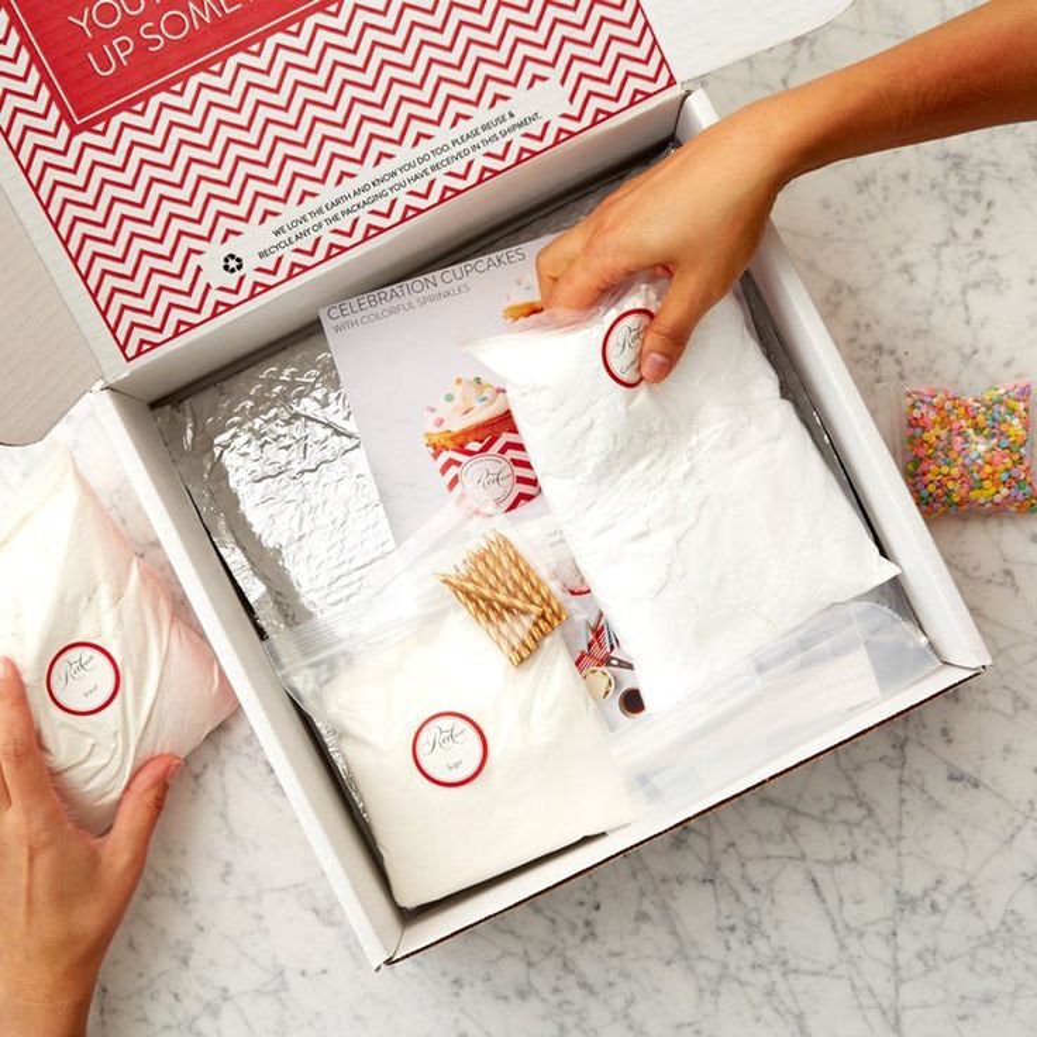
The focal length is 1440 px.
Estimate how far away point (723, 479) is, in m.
0.667
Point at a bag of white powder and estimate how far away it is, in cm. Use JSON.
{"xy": [682, 486], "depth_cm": 66.5}
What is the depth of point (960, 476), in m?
0.757
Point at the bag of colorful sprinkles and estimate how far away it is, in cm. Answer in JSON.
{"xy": [970, 450], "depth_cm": 75.9}
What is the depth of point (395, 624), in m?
0.706
